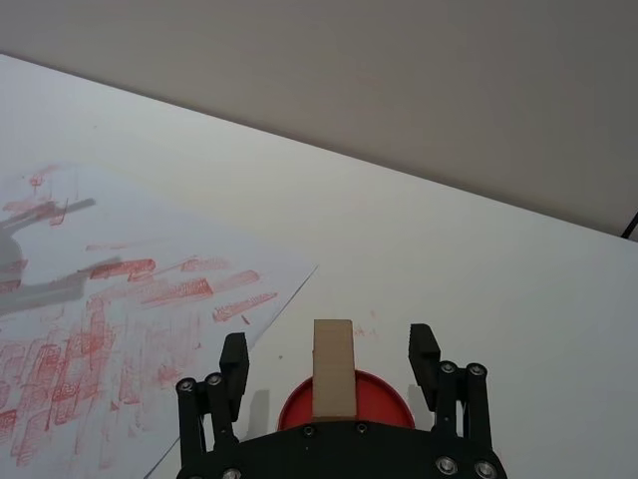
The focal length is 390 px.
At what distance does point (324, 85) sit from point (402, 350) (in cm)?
26.2

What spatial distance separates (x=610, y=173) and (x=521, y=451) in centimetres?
23.8

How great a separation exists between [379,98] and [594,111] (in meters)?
0.169

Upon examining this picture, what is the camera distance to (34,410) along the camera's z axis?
0.190 m

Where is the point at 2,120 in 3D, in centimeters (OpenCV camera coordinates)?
(-34.8, -13.0, 42.4)

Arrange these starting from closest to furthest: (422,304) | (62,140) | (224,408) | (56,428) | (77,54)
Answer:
(224,408) < (56,428) < (422,304) < (62,140) < (77,54)

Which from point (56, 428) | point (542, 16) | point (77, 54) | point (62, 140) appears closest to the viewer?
point (56, 428)

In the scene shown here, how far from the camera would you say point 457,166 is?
358 millimetres

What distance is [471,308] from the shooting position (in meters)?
0.252

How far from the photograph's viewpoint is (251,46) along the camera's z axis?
15.24 inches

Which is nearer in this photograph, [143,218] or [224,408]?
[224,408]

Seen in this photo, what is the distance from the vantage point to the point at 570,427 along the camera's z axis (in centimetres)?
19.8

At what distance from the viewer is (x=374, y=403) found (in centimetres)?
18.1

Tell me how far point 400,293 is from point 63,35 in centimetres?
55.1

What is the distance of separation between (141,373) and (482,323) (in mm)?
201

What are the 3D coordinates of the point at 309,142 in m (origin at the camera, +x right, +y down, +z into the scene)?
(-0.012, -0.102, 0.412)

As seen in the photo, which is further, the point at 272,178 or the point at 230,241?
the point at 272,178

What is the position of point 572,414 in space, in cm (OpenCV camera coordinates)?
(13.2, 9.2, 20.3)

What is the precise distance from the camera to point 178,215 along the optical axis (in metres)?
0.309

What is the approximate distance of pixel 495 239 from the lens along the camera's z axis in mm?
297

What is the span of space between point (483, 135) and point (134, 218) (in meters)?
0.296

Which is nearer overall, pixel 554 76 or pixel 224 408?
pixel 224 408

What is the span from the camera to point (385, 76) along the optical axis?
34.5 cm
